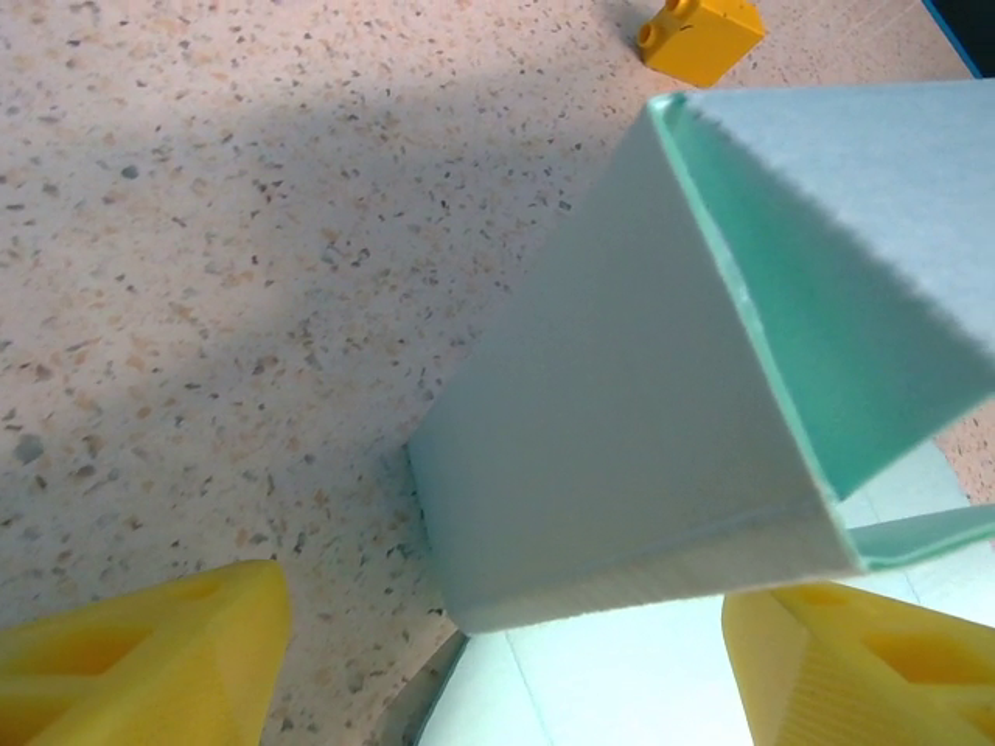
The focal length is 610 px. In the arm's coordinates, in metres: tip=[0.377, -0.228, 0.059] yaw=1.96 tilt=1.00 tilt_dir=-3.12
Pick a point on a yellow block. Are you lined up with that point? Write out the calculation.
Yellow block: at (700, 34)
Going straight down, the gripper lands at: (505, 594)
Error right in the image ~ 0.095 m
Error up in the image ~ 0.213 m
Image right, in the arm's axes = (cos(yaw), sin(yaw)) = (cos(1.96), sin(1.96)) = (-0.379, 0.925)
Image up, in the arm's axes = (-sin(yaw), cos(yaw)) = (-0.925, -0.379)
Move = error right * image right + error up * image up = 0.095 * (-0.379, 0.925) + 0.213 * (-0.925, -0.379) = (-0.233, 0.007) m
Goal = tip + move = (0.377, -0.228) + (-0.233, 0.007) = (0.144, -0.221) m
Distance to move = sqrt((-0.233)**2 + 0.007**2) = 0.233 m
Lined up (within 0.02 m)? 0.233 >= 0.02, so no
